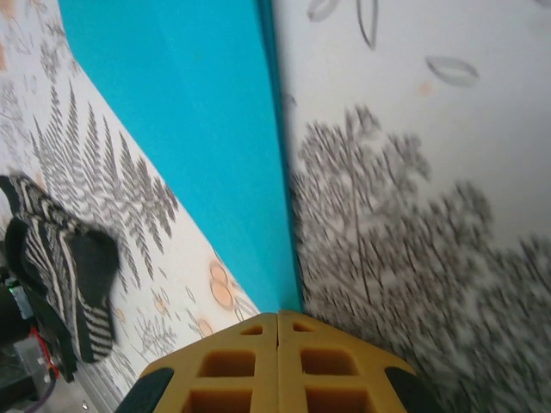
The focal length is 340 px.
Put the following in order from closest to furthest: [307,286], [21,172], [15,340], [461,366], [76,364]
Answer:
[461,366] → [307,286] → [21,172] → [76,364] → [15,340]

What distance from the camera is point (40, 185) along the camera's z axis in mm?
225

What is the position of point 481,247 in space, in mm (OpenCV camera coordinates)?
(34, 7, 55)

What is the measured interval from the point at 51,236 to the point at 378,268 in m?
0.205

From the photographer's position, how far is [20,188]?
244mm

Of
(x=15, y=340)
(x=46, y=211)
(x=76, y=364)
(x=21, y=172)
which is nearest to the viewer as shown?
(x=46, y=211)

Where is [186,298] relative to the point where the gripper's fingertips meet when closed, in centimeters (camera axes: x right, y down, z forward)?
(-3.5, 0.2, 3.7)

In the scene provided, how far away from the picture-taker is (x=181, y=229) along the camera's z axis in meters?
0.118

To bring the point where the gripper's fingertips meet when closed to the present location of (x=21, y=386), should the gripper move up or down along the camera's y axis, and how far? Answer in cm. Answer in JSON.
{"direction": "down", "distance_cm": 30.4}

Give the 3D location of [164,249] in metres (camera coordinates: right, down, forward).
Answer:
(-0.043, 0.017, 0.131)

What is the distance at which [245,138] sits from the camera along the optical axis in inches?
3.20

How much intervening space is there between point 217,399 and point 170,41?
0.277 feet

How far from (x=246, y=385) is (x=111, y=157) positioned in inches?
4.46

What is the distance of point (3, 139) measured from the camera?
25.9 centimetres

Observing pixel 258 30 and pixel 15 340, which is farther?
pixel 15 340

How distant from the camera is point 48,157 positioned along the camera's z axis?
19.5 centimetres

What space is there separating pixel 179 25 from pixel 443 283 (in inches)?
3.27

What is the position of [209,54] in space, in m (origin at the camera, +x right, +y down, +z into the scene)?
(-0.016, -0.036, 0.080)

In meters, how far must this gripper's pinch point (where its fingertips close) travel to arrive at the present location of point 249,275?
0.017

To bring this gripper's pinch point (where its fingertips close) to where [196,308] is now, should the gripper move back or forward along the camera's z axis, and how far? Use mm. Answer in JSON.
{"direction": "forward", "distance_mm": 34}

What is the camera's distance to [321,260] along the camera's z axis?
79 millimetres

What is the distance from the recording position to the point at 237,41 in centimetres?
7.3

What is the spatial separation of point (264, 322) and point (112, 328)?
0.164m

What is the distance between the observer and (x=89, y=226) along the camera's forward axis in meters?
0.182

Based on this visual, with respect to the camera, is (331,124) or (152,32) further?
(152,32)

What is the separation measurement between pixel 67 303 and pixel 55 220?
0.177 ft

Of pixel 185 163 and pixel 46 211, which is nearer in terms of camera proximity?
pixel 185 163
